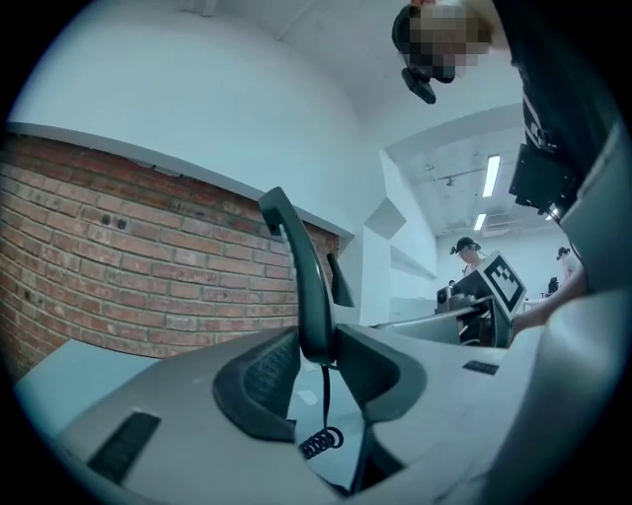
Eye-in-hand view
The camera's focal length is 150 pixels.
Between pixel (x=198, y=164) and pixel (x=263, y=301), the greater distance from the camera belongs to pixel (x=263, y=301).
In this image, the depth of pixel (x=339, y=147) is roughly 88.3 centimeters.
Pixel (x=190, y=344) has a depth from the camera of 38.3 centimeters.
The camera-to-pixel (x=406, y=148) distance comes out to 90.5 centimeters.
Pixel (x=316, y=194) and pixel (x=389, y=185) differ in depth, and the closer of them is pixel (x=316, y=194).
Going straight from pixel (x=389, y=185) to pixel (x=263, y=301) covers 94.8 centimeters.
